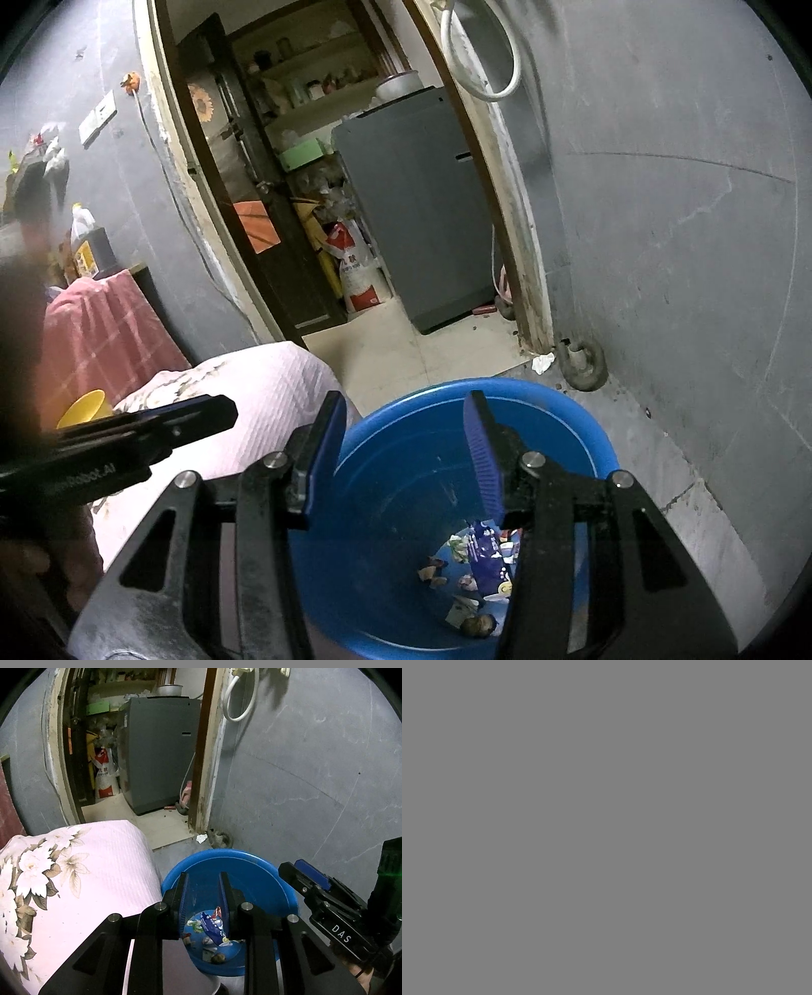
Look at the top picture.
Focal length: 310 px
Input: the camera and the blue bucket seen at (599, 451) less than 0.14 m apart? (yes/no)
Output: No.
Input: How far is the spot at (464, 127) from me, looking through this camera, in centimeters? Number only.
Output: 69
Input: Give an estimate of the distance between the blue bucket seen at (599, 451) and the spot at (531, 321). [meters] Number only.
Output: 0.72
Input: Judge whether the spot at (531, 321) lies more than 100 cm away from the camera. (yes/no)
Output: No.
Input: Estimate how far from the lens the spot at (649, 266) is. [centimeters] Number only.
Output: 43
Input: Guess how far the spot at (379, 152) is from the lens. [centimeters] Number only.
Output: 92
